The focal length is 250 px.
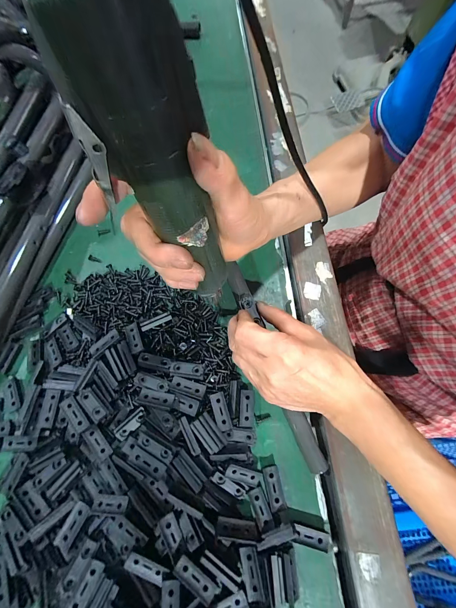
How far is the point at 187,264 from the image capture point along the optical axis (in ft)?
0.55

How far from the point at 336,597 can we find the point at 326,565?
2.3cm

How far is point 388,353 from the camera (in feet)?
1.13

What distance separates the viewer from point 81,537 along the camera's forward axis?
22.3cm

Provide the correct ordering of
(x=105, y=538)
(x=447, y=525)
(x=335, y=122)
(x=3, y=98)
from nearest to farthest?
1. (x=447, y=525)
2. (x=105, y=538)
3. (x=3, y=98)
4. (x=335, y=122)

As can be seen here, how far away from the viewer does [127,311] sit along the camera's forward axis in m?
0.30

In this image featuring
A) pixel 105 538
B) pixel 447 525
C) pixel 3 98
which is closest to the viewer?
pixel 447 525

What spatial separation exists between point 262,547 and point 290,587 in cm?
3.9

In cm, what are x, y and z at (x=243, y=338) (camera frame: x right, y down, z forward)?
(1.3, 2.9, 21.5)

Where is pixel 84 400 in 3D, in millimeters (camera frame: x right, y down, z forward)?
(-140, 95, 250)

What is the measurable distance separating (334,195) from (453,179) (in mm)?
102

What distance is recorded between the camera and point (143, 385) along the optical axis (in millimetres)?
253

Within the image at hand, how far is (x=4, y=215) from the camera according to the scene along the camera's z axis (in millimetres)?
284

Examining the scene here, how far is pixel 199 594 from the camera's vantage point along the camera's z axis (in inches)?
7.64

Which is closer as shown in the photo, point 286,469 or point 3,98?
point 286,469

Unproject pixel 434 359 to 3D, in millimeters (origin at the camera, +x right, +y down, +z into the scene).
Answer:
(217, 58, 269)

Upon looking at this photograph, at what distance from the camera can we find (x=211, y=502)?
8.81 inches

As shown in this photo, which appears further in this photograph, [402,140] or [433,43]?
[402,140]

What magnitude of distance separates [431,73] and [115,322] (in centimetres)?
37.4

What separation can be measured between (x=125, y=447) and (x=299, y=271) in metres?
0.26

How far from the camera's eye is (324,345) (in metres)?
0.22

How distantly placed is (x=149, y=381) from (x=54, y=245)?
0.749 feet

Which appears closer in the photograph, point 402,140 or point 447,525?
point 447,525
